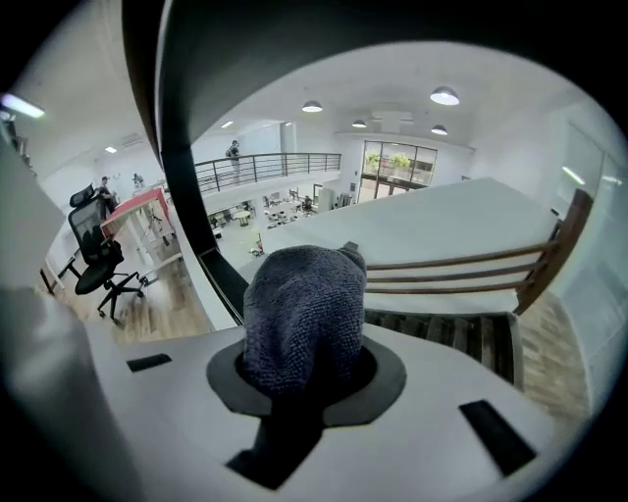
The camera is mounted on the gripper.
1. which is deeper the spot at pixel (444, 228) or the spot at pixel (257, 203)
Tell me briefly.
The more distant is the spot at pixel (257, 203).
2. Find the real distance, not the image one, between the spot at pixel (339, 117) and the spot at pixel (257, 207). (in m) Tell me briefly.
~5.38 metres
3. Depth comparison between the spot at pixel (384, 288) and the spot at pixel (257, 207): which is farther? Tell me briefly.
Looks like the spot at pixel (257, 207).
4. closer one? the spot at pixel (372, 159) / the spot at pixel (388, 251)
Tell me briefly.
That's the spot at pixel (388, 251).
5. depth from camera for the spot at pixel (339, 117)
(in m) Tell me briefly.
Roughly 5.27 metres from the viewpoint.
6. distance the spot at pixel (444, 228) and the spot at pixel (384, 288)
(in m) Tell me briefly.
They're about 0.97 metres apart.
